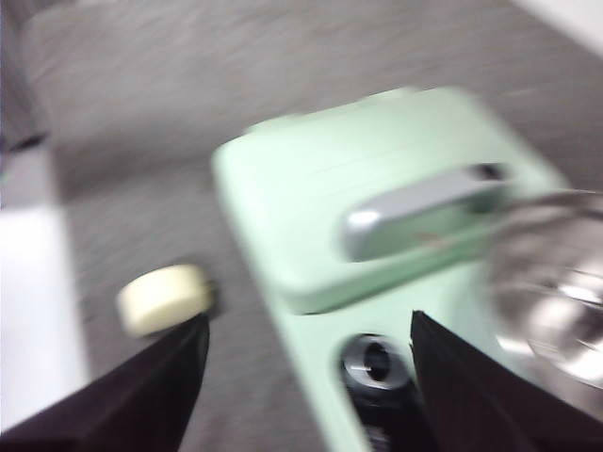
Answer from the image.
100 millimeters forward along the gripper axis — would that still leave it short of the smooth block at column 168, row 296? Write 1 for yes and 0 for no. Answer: 1
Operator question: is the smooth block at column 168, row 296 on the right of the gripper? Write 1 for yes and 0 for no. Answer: 0
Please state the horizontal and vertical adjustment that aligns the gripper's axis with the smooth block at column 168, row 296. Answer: left by 112 millimeters, down by 102 millimeters
